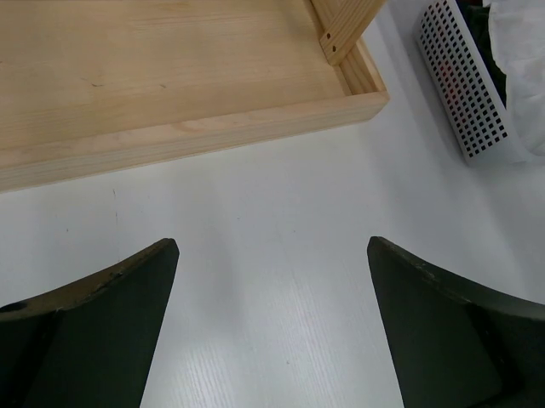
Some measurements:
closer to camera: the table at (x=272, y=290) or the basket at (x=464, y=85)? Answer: The table
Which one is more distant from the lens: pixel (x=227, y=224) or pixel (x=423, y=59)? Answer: Pixel (x=423, y=59)
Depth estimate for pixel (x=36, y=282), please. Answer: Around 29.9 centimetres
